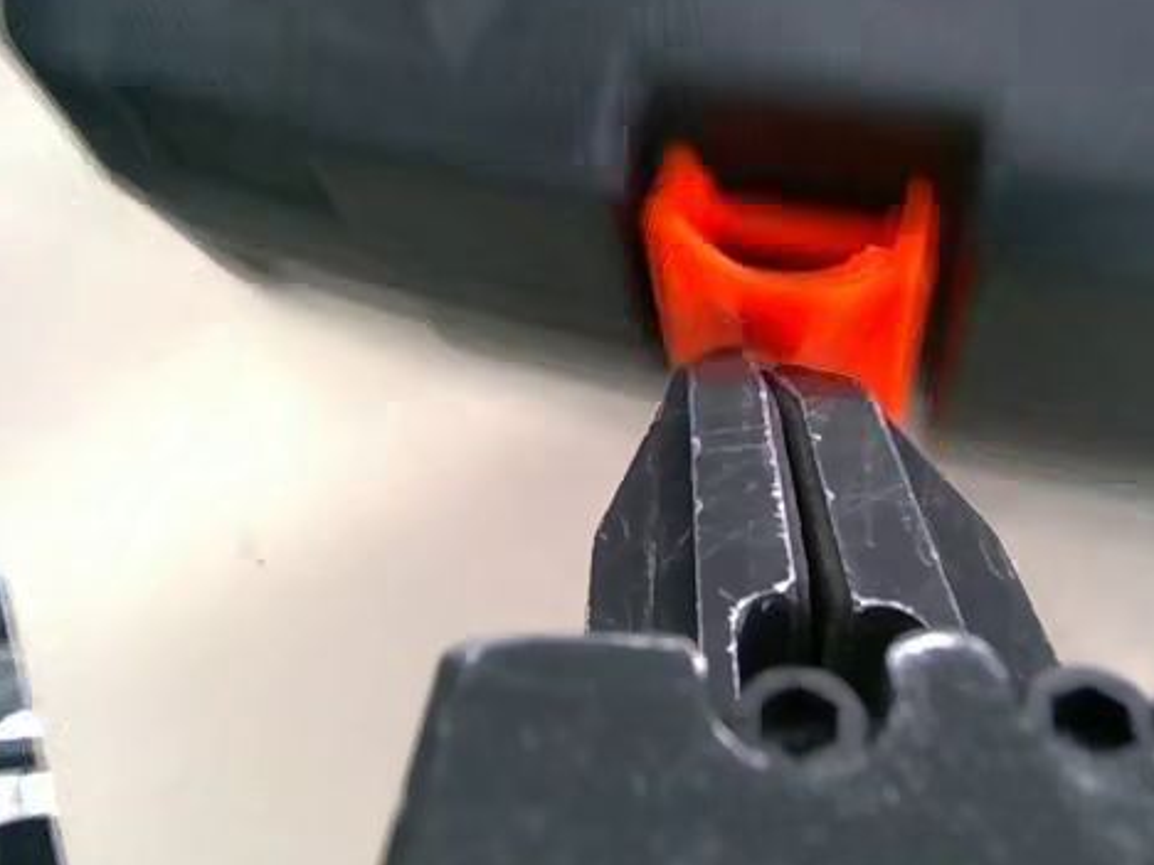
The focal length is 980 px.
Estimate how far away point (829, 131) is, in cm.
9.8
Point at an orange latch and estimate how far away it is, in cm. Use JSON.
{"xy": [805, 287], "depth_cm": 8.9}
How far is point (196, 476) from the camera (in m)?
0.154
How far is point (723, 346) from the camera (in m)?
0.099
